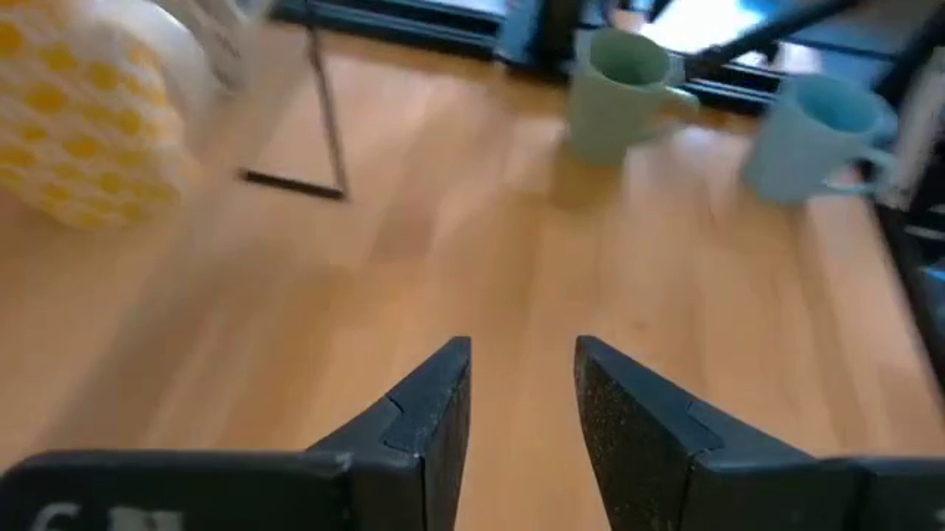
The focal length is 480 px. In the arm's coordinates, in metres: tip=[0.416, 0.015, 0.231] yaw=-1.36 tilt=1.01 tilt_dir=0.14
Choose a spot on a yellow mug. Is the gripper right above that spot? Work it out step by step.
Yellow mug: at (107, 74)
Where the gripper would land: (452, 530)
Offset right in the picture ≈ -0.144 m
Offset up in the picture ≈ 0.109 m
Picture right, in the arm's axes = (cos(yaw), sin(yaw)) = (cos(-1.36), sin(-1.36)) = (0.209, -0.978)
Picture up, in the arm's axes = (-sin(yaw), cos(yaw)) = (0.978, 0.209)
Move = offset right × picture right + offset up × picture up = -0.144 × (0.209, -0.978) + 0.109 × (0.978, 0.209) = (0.077, 0.164) m
Goal = tip + move = (0.416, 0.015) + (0.077, 0.164) = (0.493, 0.179) m
Distance to move = √(0.077² + 0.164²) = 0.181 m
Lined up (within 0.02 m)? 0.181 ≥ 0.02, so no
